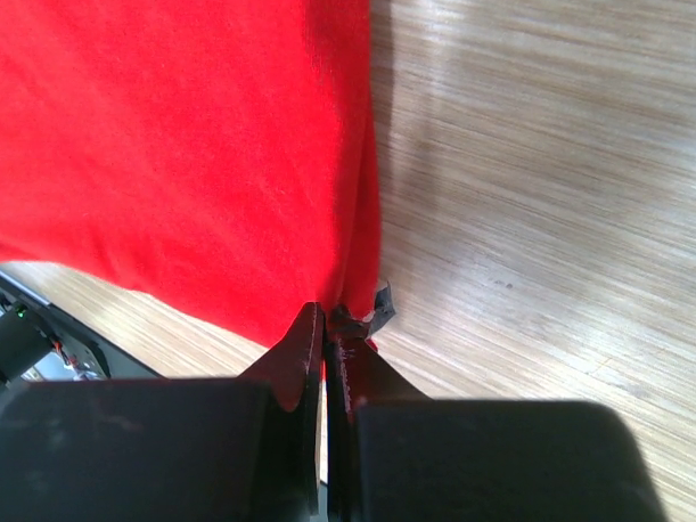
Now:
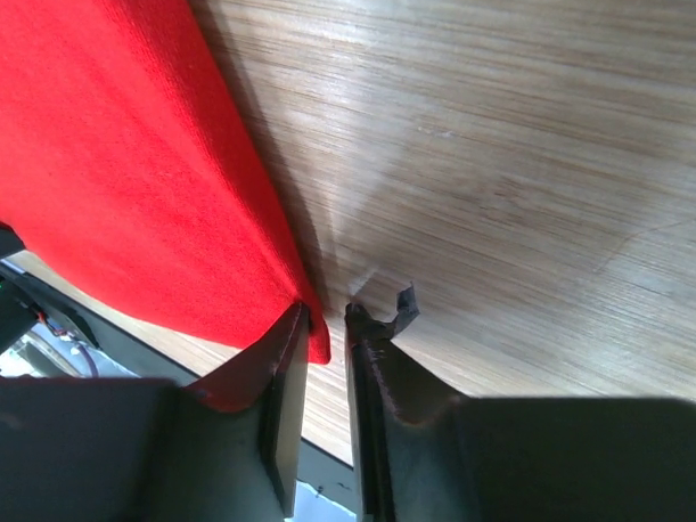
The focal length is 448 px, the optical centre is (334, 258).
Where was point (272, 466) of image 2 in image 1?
on the gripper
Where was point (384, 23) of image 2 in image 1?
[479, 223]
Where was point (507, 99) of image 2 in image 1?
[548, 275]
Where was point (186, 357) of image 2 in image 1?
hidden
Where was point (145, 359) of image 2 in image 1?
hidden
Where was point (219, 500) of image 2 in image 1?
on the gripper
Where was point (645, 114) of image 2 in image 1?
[625, 298]
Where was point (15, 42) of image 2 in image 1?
[183, 169]
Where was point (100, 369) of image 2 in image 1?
hidden
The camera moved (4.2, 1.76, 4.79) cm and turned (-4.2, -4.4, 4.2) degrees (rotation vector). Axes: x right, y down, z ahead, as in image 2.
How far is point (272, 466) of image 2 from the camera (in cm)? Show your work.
Same point in image 1: it moves with the camera, so can't triangulate
Estimated depth ≈ 6.1 cm
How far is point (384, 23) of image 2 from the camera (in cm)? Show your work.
Same point in image 1: (479, 223)
Lens distortion: small
Without the rotation = (479, 223) rotated by (4.2, 4.4, -4.2) degrees = (515, 176)
Parallax in y = 176 - 23 = 153 px
Pixels from centre = 176 - 258 = -82 px
Depth = (focal length × move down - pixels from centre × move ahead) / parallax = (448 × 1.76 - (-82) × 4.79) / 153 = (788.48 - (-392.78)) / 153 = 1181.26 / 153 = 7.7 cm
